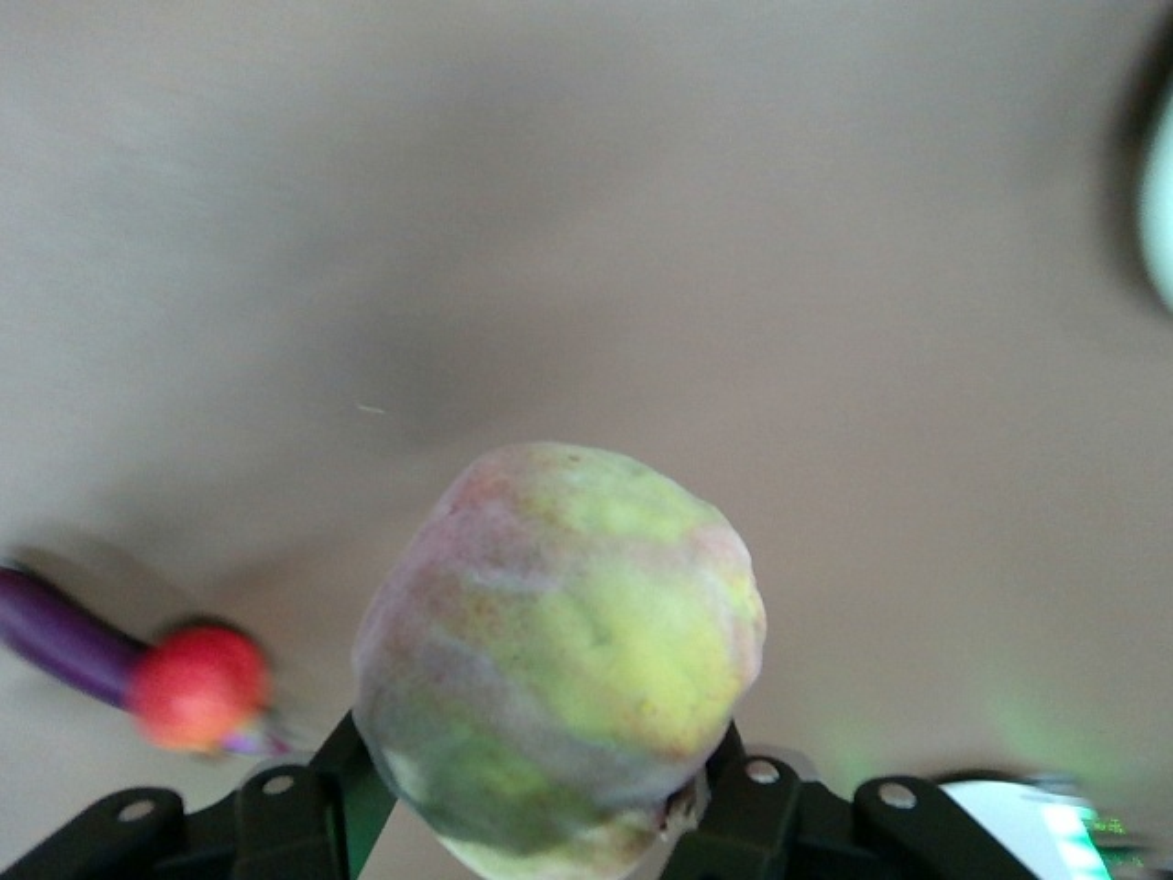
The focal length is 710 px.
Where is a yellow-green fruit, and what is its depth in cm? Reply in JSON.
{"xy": [559, 642], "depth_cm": 11.6}
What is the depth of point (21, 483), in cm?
43.0
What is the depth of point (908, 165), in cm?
32.3
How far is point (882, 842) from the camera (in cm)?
9.6
